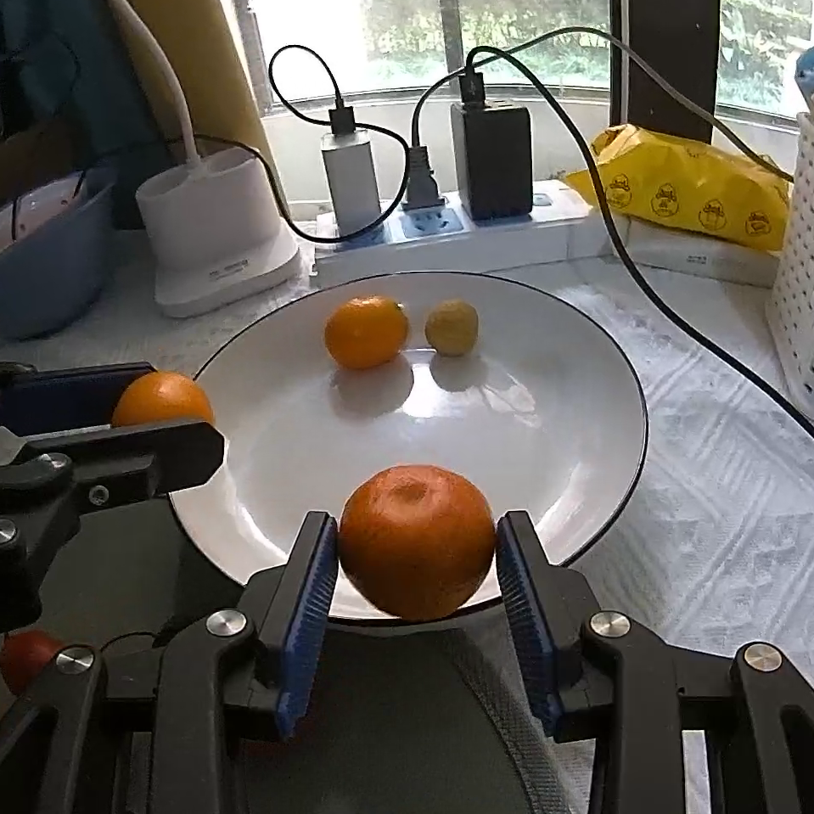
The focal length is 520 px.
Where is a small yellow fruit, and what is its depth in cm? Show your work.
Position in the image: (454, 325)
Opposite edges: (451, 300), (451, 356)
Span in the image = 356 - 300 = 56 px
Physical span ≈ 2.5 cm
Depth = focal length * physical span / span in the image = 520 * 2.5 / 56 = 23.2 cm
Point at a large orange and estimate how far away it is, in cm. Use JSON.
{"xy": [416, 531], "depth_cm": 11.0}
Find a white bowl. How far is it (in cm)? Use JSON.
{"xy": [539, 417], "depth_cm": 20.2}
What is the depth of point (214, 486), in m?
0.179
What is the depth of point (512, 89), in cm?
154.4
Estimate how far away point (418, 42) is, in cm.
150.5
